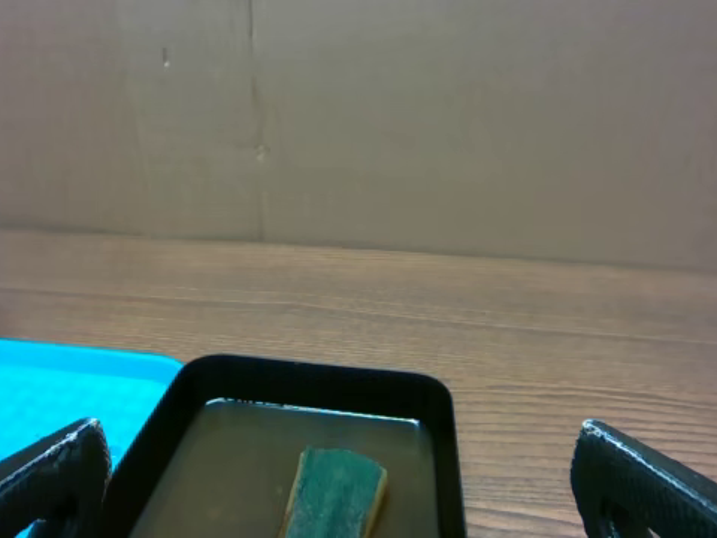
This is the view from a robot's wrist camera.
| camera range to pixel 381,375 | 33.9 centimetres |
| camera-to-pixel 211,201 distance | 61.9 centimetres |
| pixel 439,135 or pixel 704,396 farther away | pixel 439,135 |
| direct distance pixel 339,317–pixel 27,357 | 27.3 centimetres |
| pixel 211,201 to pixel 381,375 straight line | 38.3 centimetres |
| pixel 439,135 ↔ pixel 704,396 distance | 35.7 centimetres |
